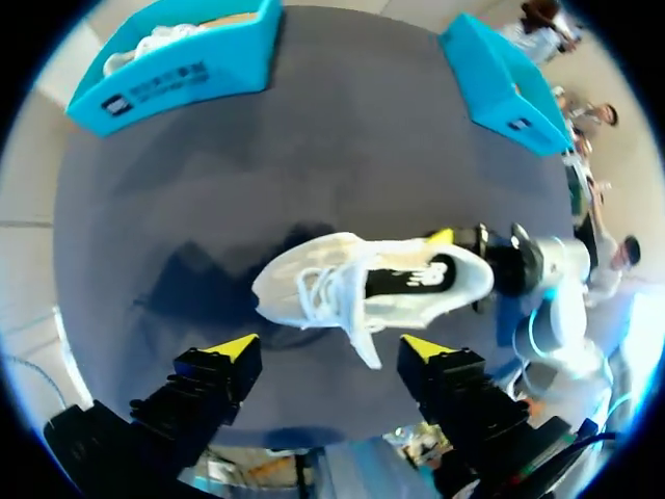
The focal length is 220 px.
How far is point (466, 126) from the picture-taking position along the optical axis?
329 millimetres

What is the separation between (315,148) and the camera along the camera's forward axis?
0.28m

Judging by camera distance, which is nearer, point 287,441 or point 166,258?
point 166,258

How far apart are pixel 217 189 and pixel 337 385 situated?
0.34 metres

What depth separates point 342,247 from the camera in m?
0.26

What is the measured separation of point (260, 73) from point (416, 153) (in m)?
0.27

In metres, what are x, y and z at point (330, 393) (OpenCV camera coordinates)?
(0.000, 0.227, 0.308)

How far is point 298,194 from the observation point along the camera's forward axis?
0.936 ft

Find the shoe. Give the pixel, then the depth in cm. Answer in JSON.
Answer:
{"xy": [399, 279], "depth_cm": 27.9}

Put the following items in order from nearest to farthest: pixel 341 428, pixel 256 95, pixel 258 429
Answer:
pixel 256 95 < pixel 258 429 < pixel 341 428

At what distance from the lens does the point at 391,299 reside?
10.81 inches

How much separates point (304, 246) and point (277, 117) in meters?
0.20

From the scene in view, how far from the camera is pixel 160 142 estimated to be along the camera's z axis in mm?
240

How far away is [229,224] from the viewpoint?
0.890 ft

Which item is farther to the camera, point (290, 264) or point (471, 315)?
point (471, 315)

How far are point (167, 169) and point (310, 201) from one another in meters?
0.23

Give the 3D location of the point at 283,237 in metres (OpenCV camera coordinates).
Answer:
(-0.063, -0.022, 0.285)

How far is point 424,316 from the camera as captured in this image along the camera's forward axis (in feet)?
0.75
